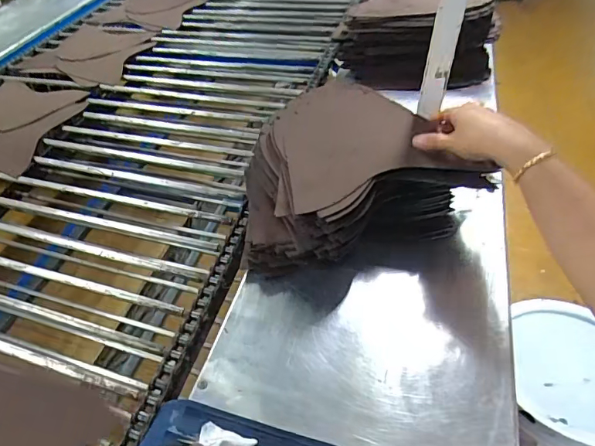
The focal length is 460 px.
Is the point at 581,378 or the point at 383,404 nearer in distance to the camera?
the point at 383,404

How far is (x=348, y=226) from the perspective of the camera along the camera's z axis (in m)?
0.529

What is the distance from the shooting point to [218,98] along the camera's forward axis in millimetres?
932

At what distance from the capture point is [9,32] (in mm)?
1287

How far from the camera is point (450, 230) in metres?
0.628

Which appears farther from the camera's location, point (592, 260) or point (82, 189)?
point (82, 189)

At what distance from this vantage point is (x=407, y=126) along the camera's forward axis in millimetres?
641

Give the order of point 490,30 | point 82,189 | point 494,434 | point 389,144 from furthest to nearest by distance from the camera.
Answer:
point 490,30
point 82,189
point 389,144
point 494,434

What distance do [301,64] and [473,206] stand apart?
1.831ft

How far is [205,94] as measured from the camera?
94.8cm

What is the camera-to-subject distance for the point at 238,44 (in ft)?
3.781

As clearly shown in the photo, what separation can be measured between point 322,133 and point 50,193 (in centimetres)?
47.8

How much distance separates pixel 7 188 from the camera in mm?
725

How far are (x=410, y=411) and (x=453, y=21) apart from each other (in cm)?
44.6

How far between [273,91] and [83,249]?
1.762 feet

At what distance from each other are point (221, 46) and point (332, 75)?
30.2 centimetres

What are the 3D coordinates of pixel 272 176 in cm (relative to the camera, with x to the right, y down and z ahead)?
(-3.6, -6.1, 60.5)

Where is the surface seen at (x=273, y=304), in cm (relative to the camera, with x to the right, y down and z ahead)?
(-3.1, 9.7, 55.0)

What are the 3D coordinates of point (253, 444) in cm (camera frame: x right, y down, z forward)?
(-4.3, 20.3, 41.9)

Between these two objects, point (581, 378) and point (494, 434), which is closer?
point (494, 434)

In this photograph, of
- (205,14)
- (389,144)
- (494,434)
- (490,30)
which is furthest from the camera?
(205,14)

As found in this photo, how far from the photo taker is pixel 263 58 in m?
1.071

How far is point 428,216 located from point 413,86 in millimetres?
395
